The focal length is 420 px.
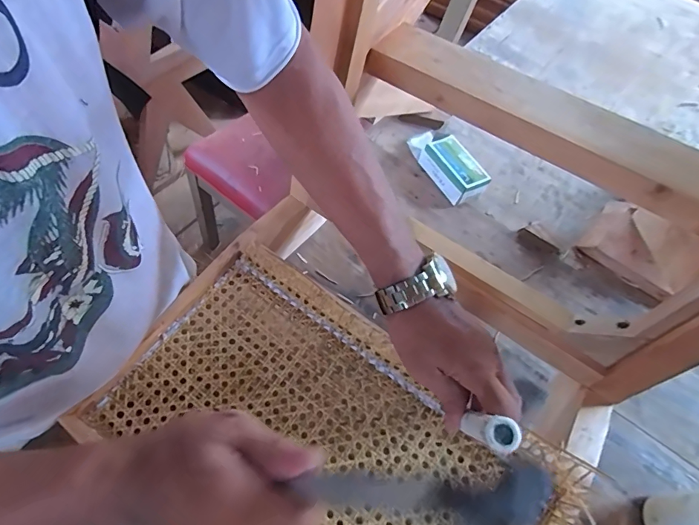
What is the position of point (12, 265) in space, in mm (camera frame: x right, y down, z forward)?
(-185, 1, 212)

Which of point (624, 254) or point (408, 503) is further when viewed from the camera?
point (624, 254)

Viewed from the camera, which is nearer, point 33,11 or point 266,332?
point 33,11

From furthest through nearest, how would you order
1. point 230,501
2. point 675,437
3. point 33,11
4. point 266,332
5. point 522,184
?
1. point 522,184
2. point 675,437
3. point 266,332
4. point 230,501
5. point 33,11

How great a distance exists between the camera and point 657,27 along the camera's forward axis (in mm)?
1318

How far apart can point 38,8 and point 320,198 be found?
241 millimetres

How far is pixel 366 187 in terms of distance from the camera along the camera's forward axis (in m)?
0.359

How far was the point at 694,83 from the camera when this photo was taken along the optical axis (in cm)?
119.7

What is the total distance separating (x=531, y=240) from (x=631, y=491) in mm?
400

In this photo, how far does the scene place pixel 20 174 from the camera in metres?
0.184

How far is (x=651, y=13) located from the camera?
1356 millimetres

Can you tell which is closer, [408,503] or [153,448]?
[153,448]

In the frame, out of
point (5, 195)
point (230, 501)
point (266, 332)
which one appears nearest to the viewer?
point (5, 195)

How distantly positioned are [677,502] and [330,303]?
46.4 centimetres

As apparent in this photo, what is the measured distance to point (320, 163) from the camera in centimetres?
35.7

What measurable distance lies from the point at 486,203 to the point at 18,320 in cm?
79.3

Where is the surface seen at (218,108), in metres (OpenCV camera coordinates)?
(-0.601, -0.696, 1.849)

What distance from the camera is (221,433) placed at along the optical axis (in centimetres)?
25.5

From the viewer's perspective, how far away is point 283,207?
60.9 cm

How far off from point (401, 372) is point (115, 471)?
323 mm

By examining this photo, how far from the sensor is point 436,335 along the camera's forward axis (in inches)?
14.03

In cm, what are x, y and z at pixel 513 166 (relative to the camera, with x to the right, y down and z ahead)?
(33.5, -20.0, 91.9)

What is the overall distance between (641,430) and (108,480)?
701mm
